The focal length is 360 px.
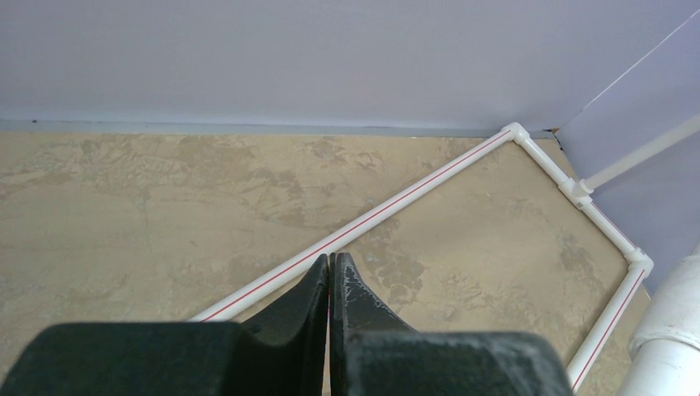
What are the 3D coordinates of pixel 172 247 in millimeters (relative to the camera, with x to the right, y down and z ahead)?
(-240, 60, 461)

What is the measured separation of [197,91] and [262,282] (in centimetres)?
30.0

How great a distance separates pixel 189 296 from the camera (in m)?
0.438

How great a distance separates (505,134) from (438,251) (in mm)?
350

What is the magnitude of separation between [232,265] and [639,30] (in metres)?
0.818

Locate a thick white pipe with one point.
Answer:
(672, 338)

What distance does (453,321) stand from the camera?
53.8cm

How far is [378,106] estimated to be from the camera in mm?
658

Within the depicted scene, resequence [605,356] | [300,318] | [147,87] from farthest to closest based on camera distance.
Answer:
[605,356] > [147,87] > [300,318]

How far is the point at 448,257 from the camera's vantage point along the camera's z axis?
0.592 metres

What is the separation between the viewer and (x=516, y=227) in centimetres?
67.7

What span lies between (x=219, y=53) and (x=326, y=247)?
0.994ft

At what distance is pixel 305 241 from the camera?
1.726 feet

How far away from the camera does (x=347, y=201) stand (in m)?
0.583

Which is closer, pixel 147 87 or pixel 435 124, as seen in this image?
pixel 147 87

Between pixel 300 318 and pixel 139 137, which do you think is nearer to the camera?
pixel 300 318

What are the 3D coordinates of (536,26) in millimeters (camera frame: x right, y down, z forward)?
(298, -288, 578)

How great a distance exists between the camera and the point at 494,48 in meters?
0.598
